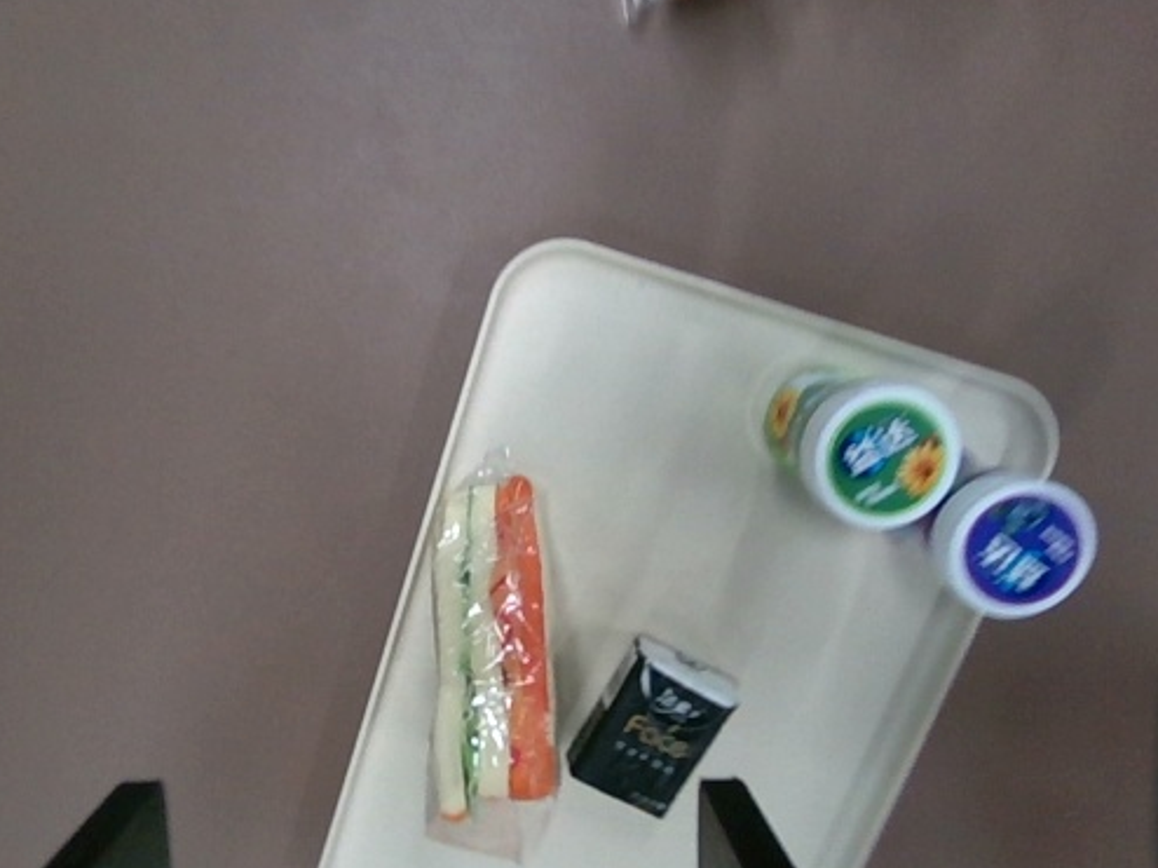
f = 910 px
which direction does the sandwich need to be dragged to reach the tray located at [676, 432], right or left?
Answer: right
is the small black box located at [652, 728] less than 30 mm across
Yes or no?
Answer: No
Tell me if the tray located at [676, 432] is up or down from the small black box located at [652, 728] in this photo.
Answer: up
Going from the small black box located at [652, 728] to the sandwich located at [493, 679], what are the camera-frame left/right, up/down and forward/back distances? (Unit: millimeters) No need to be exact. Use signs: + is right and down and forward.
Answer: [-75, -34, -48]
